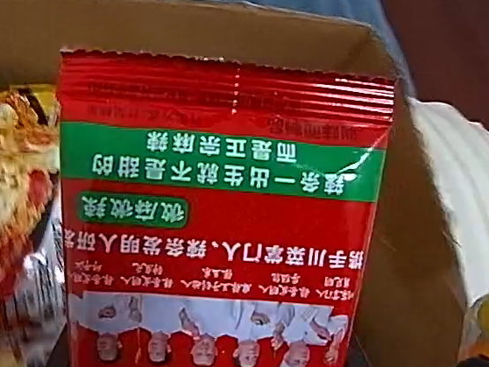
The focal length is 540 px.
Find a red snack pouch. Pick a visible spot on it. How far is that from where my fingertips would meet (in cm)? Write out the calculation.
Where the fingertips would meet: pixel (199, 334), depth ≈ 13.1 cm
Red snack pouch: pixel (226, 295), depth ≈ 9.2 cm
Ahead = object depth - fingertip depth = 9.2 - 13.1 = -3.9 cm
Right of the fingertips ≈ 0.5 cm
Down from the fingertips ≈ -1.7 cm
Straight-line distance = sqrt(ahead^2 + right^2 + down^2) = sqrt((-3.9)^2 + 0.5^2 + (-1.7)^2) = 4.3 cm
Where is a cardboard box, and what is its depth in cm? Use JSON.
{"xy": [112, 14], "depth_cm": 30.4}
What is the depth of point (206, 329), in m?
0.093
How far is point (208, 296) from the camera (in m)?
0.092
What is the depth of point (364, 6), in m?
0.905
